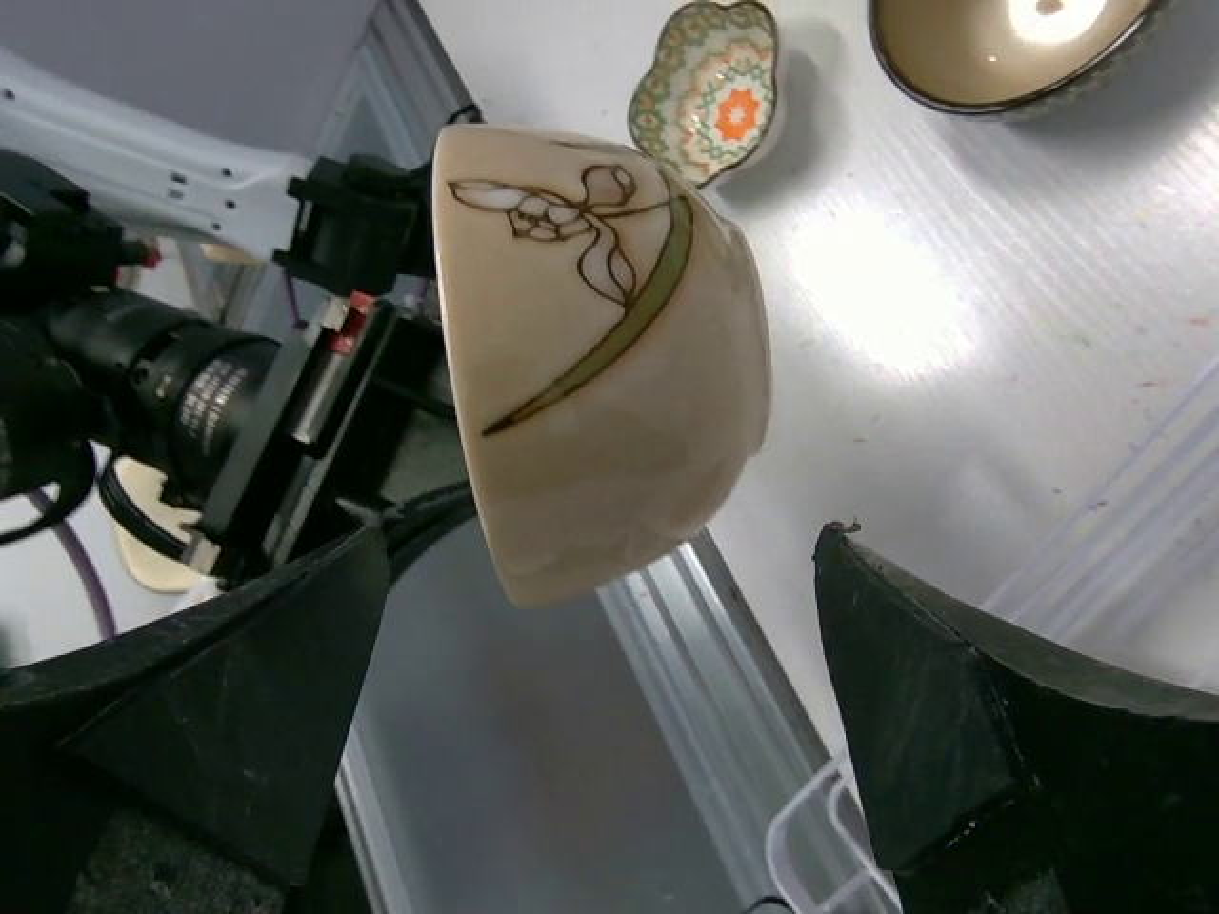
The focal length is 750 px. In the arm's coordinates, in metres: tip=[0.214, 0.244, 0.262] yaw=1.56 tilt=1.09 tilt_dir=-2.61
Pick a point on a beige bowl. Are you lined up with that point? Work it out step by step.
Beige bowl: pixel (602, 296)
Where the gripper would land if it went straight down: (632, 541)
Error right in the image ≈ 0.005 m (measured in the arm's xy plane; from this camera angle, the point appears left of the landing spot)
Error up in the image ≈ 0.048 m
Image right, in the arm's axes = (cos(yaw), sin(yaw)) = (cos(1.56), sin(1.56)) = (0.011, 1.000)
Image up, in the arm's axes = (-sin(yaw), cos(yaw)) = (-1.000, 0.011)
Move = error right × image right + error up × image up = 0.005 × (0.011, 1.000) + 0.048 × (-1.000, 0.011) = (-0.048, 0.006) m
Target = tip + move = (0.214, 0.244) + (-0.048, 0.006) = (0.166, 0.250) m
Distance to move = √((-0.048)² + 0.006²) = 0.048 m
Lined up (within 0.02 m)? 0.048 ≥ 0.02, so no
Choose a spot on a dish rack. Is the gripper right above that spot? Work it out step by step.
Dish rack: pixel (1136, 551)
Where the gripper would land if it went straight down: (632, 541)
Error right in the image ≈ 0.044 m
Error up in the image ≈ -0.023 m
Image right, in the arm's axes = (cos(yaw), sin(yaw)) = (cos(1.56), sin(1.56)) = (0.011, 1.000)
Image up, in the arm's axes = (-sin(yaw), cos(yaw)) = (-1.000, 0.011)
Move = error right × image right + error up × image up = 0.044 × (0.011, 1.000) + (-0.023) × (-1.000, 0.011) = (0.023, 0.044) m
Target = tip + move = (0.214, 0.244) + (0.023, 0.044) = (0.237, 0.288) m
Distance to move = √(0.023² + 0.044²) = 0.050 m
Lined up (within 0.02 m)? 0.050 ≥ 0.02, so no
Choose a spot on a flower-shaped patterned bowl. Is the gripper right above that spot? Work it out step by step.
Flower-shaped patterned bowl: pixel (705, 105)
Where the gripper would land if it went straight down: (632, 541)
Error right in the image ≈ -0.162 m (measured in the arm's xy plane; from this camera angle, the point appears right of the landing spot)
Error up in the image ≈ 0.215 m
Image right, in the arm's axes = (cos(yaw), sin(yaw)) = (cos(1.56), sin(1.56)) = (0.011, 1.000)
Image up, in the arm's axes = (-sin(yaw), cos(yaw)) = (-1.000, 0.011)
Move = error right × image right + error up × image up = -0.162 × (0.011, 1.000) + 0.215 × (-1.000, 0.011) = (-0.217, -0.160) m
Target = tip + move = (0.214, 0.244) + (-0.217, -0.160) = (-0.003, 0.084) m
Distance to move = √((-0.217)² + (-0.160)²) = 0.270 m
Lined up (within 0.02 m)? 0.270 ≥ 0.02, so no
